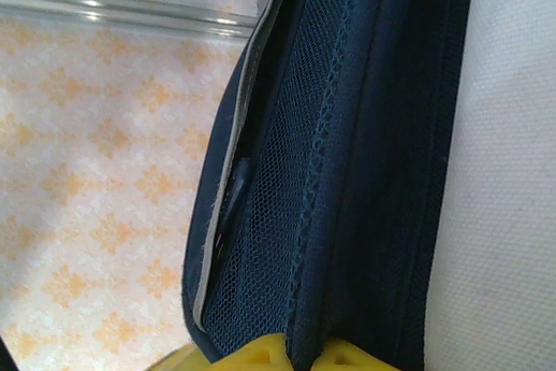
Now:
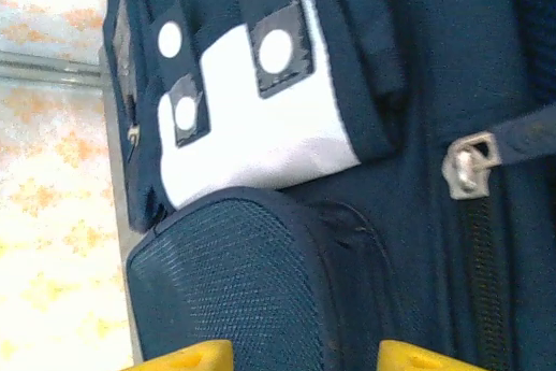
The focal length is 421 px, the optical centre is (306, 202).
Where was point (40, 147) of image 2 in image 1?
[201, 95]
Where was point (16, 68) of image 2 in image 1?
[186, 21]
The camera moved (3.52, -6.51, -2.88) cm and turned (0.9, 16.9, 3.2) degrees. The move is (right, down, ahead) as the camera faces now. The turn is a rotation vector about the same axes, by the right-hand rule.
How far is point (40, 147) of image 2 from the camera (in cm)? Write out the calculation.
Same point in image 1: (201, 95)
Lens distortion: small
Without the rotation = (201, 95) rotated by (-0.9, -16.9, -3.2) degrees = (48, 99)
Disparity in y = 99 − 147 = -48 px
Pixels from centre = 99 − 202 = -103 px
Depth = (focal length × move down − pixels from centre × move ahead) ÷ disparity = (421 × (-6.51) − (-103) × (-2.88)) ÷ (-48) = (-2740.71 − 296.64) ÷ (-48) = -3037.35 ÷ (-48) = 63.3 cm
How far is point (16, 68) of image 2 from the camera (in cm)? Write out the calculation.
Same point in image 1: (186, 21)
Lens distortion: small
Without the rotation = (186, 21) rotated by (-0.9, -16.9, -3.2) degrees = (24, 15)
Disparity in y = 15 − 68 = -53 px
Pixels from centre = 15 − 202 = -187 px
Depth = (focal length × move down − pixels from centre × move ahead) ÷ disparity = (421 × (-6.51) − (-187) × (-2.88)) ÷ (-53) = (-2740.71 − 538.56) ÷ (-53) = -3279.27 ÷ (-53) = 61.9 cm
